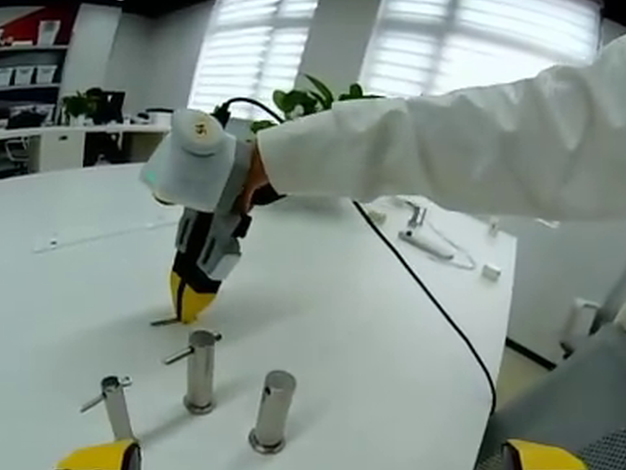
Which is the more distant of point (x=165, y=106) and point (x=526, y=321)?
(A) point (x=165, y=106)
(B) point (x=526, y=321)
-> A
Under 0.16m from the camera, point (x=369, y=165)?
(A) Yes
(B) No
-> B
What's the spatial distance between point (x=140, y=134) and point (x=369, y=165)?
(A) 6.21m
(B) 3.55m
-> B
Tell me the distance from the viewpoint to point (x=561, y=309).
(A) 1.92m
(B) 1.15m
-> A
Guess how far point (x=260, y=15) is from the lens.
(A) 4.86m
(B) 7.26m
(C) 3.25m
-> C
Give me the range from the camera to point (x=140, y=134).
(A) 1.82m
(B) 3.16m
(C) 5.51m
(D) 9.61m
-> B
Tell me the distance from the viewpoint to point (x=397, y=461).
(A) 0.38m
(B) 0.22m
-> B
